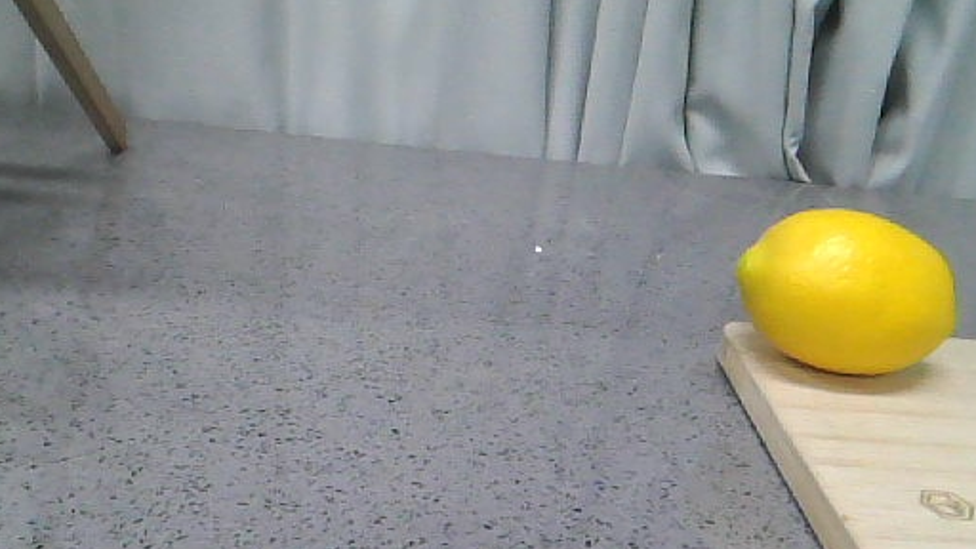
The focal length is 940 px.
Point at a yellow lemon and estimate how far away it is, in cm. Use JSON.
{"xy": [847, 290], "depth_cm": 35.2}
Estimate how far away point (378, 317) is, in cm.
44.1
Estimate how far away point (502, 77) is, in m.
0.696
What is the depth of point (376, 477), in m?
0.325
